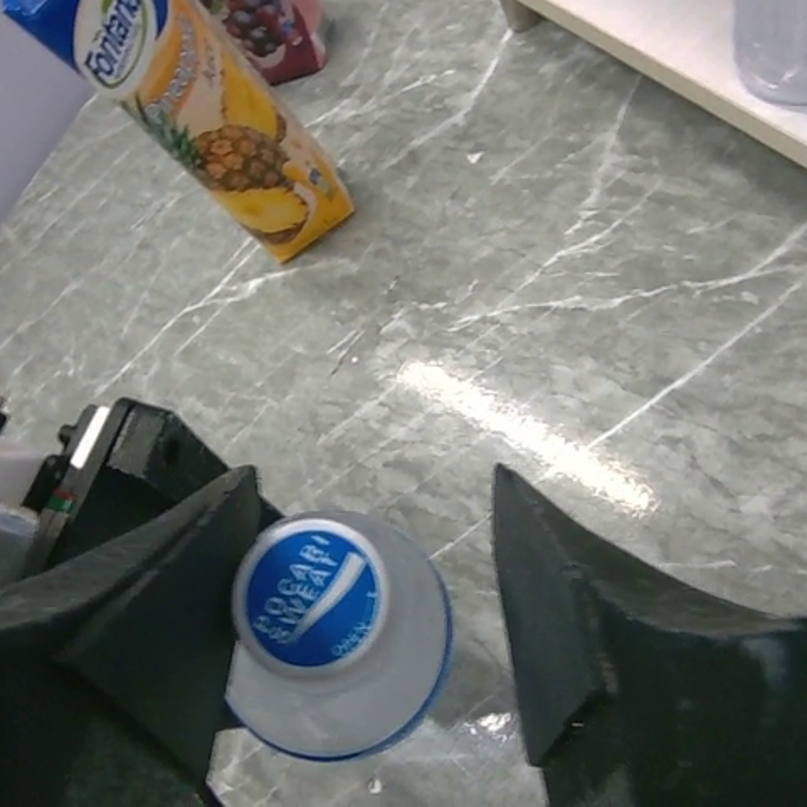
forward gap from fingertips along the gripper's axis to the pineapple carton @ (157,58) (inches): 11
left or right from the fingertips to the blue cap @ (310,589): left
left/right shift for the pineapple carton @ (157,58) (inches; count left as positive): 5
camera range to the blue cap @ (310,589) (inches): 5
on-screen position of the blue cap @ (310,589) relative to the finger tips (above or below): below
